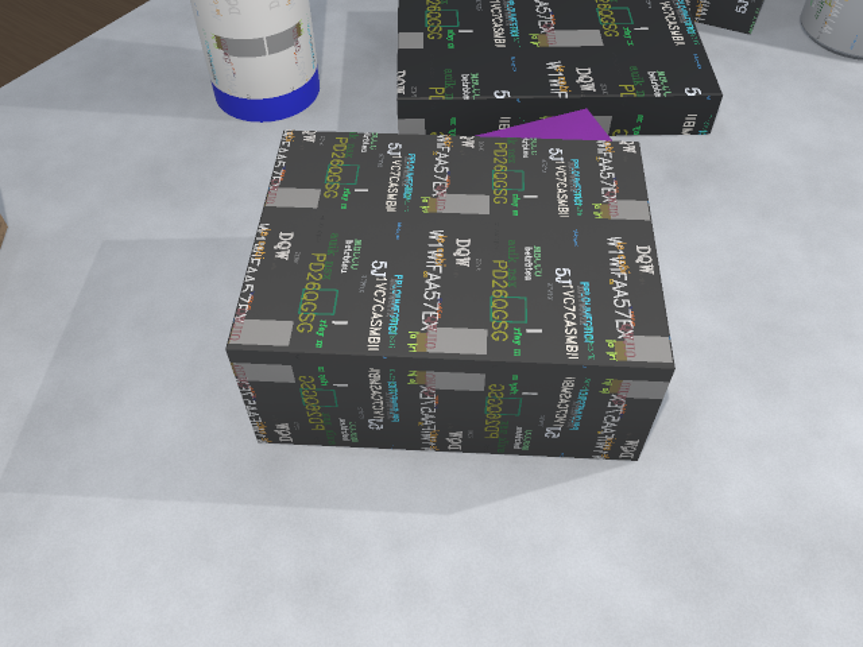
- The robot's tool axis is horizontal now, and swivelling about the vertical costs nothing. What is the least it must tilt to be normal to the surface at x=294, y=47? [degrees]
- about 0°
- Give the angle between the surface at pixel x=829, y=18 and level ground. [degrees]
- about 90°
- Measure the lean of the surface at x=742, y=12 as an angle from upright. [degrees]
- about 0°
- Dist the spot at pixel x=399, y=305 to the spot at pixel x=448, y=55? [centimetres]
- about 20.5 centimeters
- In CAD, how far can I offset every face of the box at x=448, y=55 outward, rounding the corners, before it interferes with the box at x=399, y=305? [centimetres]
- about 7.2 centimeters
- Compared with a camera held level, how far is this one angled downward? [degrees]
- about 52°
